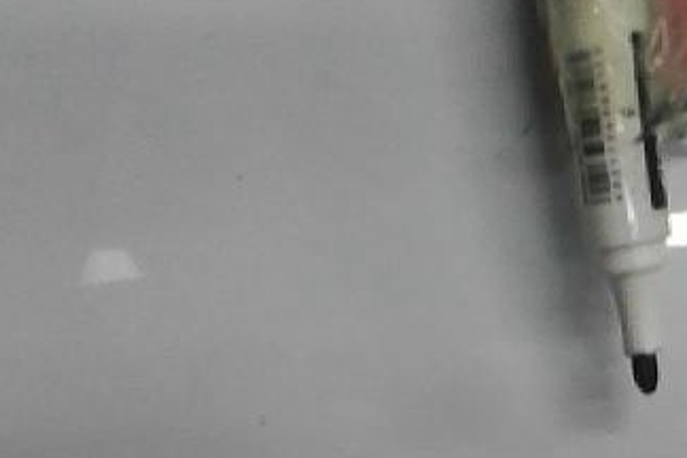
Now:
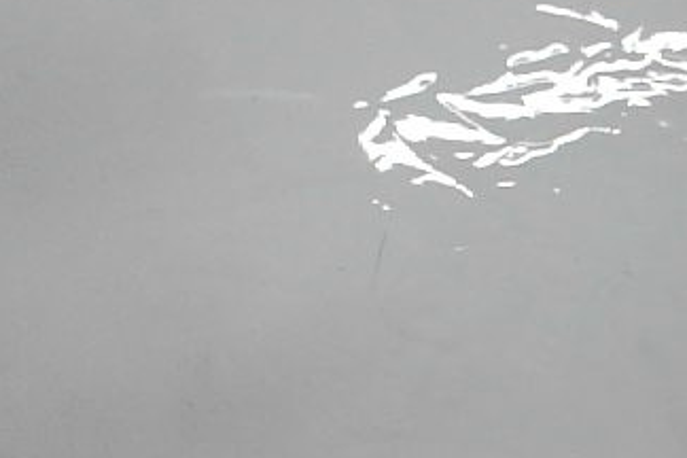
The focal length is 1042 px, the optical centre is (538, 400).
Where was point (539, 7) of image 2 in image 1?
out of view
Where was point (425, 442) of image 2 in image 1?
out of view
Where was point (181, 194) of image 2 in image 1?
out of view
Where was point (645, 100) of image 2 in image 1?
out of view
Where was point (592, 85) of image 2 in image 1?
out of view
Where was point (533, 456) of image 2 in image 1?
out of view
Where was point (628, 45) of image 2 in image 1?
out of view
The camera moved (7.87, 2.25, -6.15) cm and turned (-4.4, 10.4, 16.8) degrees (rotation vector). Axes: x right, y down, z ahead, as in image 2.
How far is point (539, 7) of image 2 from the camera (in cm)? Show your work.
Match in image 1: out of view, so can't triangulate
Estimated depth ≈ 27.2 cm
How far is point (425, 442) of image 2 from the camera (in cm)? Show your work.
Match in image 1: out of view, so can't triangulate
Estimated depth ≈ 29.5 cm
